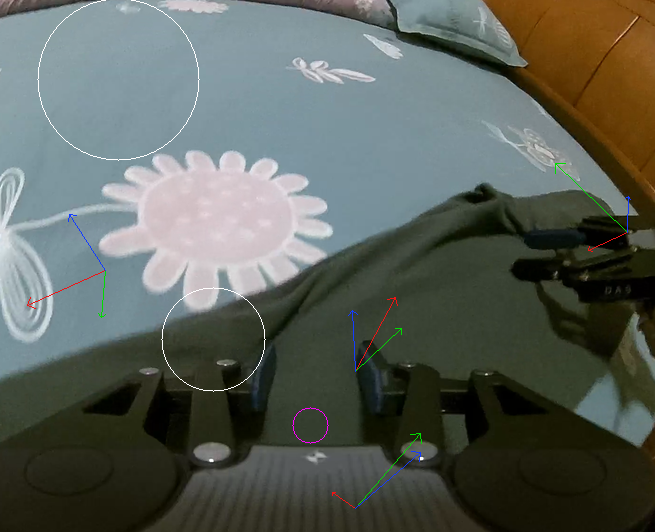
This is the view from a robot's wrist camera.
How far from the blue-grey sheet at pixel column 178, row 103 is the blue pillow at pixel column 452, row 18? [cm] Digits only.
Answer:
77.8
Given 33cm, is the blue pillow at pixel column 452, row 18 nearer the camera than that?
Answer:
no
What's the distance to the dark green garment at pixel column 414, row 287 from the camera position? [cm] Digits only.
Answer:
20.0
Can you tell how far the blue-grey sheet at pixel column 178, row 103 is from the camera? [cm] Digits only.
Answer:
27.3
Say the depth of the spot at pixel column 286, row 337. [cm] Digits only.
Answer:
15.7
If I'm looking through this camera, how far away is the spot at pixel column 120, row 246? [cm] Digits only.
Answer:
16.9
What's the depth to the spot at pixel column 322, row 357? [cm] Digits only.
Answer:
15.4
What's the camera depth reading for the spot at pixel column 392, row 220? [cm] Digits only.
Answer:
25.2
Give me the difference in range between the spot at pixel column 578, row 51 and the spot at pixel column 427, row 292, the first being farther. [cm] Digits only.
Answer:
43.1
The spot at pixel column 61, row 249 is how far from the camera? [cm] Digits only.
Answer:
15.4
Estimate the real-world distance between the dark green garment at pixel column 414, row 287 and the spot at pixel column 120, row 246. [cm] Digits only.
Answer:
16.9
